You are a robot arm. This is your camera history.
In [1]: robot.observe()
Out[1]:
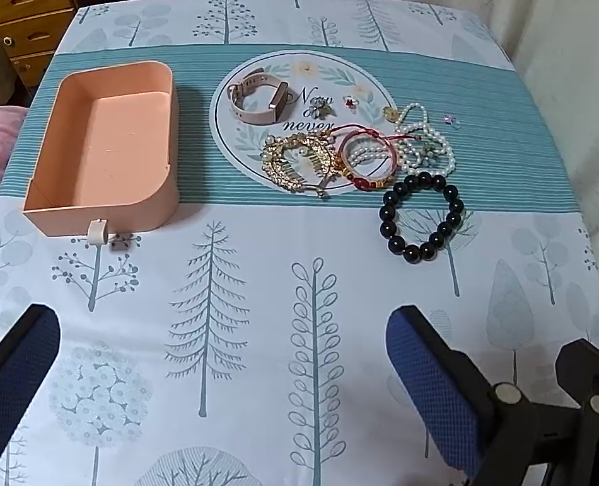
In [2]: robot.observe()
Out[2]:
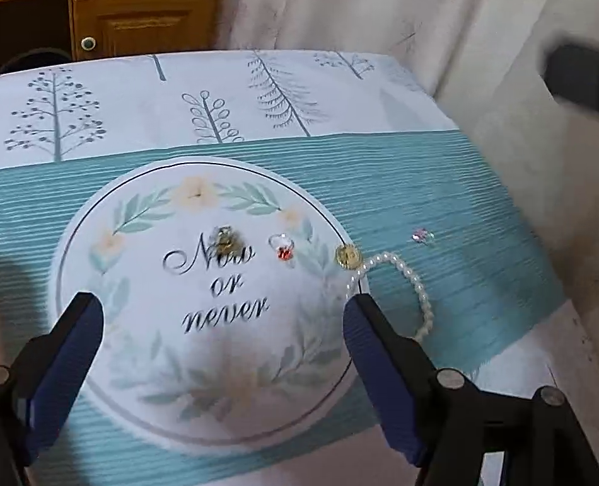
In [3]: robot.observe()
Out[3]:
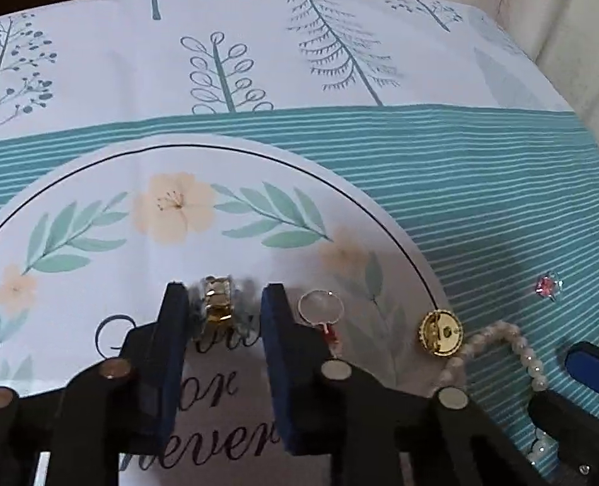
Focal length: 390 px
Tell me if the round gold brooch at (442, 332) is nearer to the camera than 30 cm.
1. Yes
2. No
1
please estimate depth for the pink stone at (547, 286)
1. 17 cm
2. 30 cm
1
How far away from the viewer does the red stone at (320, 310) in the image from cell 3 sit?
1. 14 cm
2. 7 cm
1
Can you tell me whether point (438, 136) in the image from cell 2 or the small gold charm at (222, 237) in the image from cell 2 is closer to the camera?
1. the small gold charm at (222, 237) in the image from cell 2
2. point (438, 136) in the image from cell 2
1
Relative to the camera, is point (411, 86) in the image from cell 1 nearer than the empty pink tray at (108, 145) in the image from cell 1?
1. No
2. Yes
1
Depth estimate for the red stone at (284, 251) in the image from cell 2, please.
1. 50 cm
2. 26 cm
2
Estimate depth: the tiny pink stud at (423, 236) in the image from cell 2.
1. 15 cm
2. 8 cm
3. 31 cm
3
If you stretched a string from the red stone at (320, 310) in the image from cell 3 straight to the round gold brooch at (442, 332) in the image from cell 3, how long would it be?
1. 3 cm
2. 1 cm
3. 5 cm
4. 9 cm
3
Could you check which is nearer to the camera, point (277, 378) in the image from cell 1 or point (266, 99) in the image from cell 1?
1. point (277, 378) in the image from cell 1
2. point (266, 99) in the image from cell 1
1
